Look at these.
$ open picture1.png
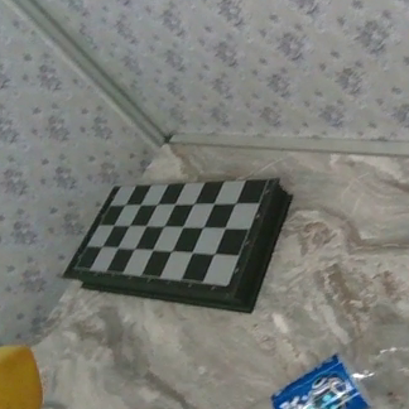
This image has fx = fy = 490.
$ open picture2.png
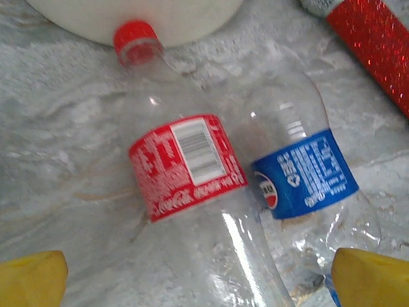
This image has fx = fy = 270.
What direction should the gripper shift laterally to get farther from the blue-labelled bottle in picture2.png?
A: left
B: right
A
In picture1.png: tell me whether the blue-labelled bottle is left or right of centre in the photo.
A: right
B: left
A
